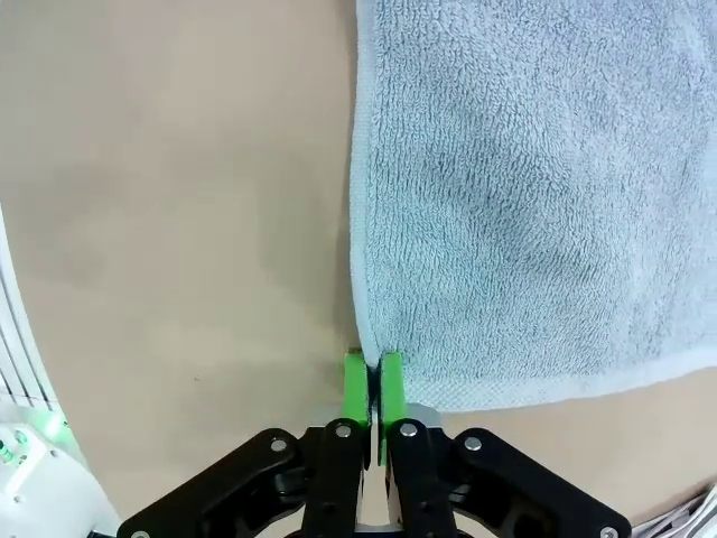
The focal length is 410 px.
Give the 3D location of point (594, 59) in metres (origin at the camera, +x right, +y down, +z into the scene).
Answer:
(0.087, -0.081, 0.117)

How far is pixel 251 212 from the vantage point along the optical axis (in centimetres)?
13.2

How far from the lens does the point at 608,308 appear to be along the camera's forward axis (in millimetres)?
159

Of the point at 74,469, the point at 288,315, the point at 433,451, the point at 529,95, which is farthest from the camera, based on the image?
the point at 74,469

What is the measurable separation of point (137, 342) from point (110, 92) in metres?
0.10

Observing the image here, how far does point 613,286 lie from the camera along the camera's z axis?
0.509 feet

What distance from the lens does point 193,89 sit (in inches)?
4.49

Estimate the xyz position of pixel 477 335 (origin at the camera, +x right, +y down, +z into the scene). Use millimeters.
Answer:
(47, 23, 158)

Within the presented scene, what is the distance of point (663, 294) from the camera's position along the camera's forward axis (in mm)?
160

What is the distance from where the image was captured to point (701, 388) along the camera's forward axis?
0.639 feet

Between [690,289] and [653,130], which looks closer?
[653,130]

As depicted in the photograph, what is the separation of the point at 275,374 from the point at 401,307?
5.8 centimetres

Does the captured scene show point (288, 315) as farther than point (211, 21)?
Yes

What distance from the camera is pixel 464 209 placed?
137mm

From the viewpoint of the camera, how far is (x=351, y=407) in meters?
0.12

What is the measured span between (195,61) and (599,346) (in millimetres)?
204

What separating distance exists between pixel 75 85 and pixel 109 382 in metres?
0.13

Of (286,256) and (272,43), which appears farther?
(286,256)

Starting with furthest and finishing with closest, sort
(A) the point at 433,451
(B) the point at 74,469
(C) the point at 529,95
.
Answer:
(B) the point at 74,469 → (C) the point at 529,95 → (A) the point at 433,451

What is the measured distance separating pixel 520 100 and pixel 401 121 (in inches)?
1.70

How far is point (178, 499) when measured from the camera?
0.08 meters

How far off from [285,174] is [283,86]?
0.094 feet

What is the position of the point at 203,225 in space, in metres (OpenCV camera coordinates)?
(-0.055, -0.018, 0.132)
